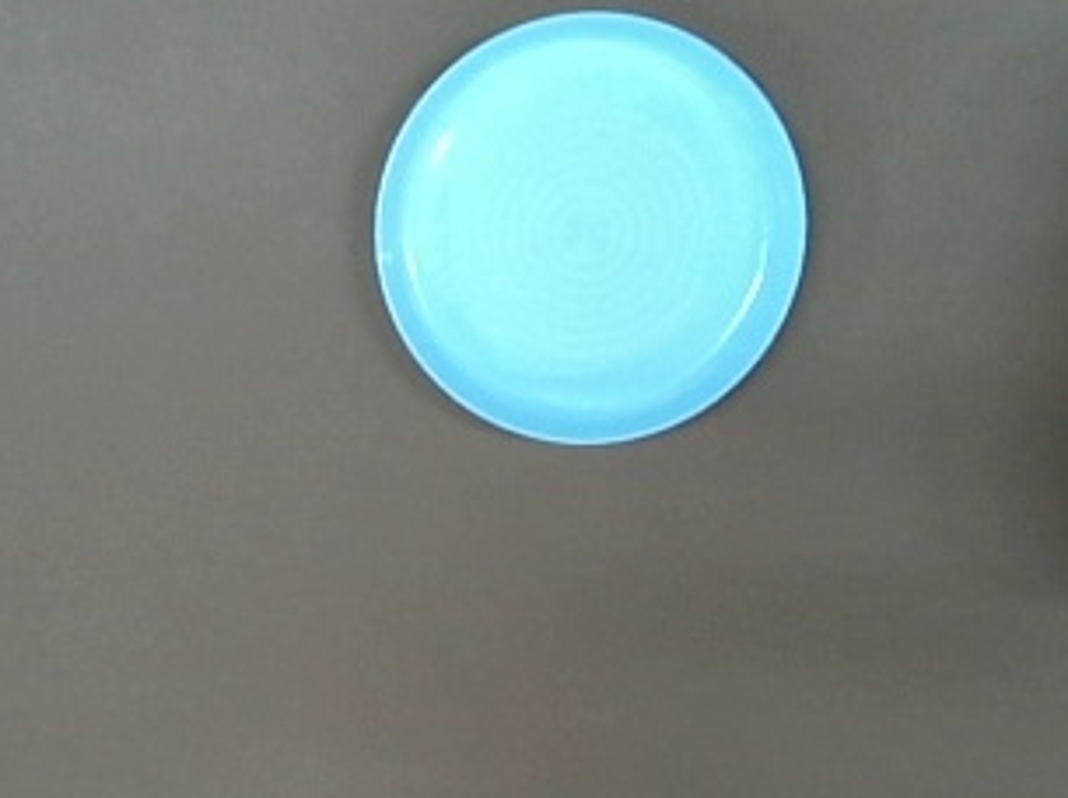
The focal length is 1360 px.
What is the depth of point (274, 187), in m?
0.618
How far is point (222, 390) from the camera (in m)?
0.637
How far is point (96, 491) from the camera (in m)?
0.651
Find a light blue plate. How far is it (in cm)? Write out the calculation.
Location: (586, 215)
Edge pixels: (376, 229), (803, 229)
Size in pixels = 803 - 376 = 427 px
Actual size ≈ 18.6 cm
Distance = focal length × actual size / size in pixels = 1360 × 18.6 / 427 = 59.2 cm
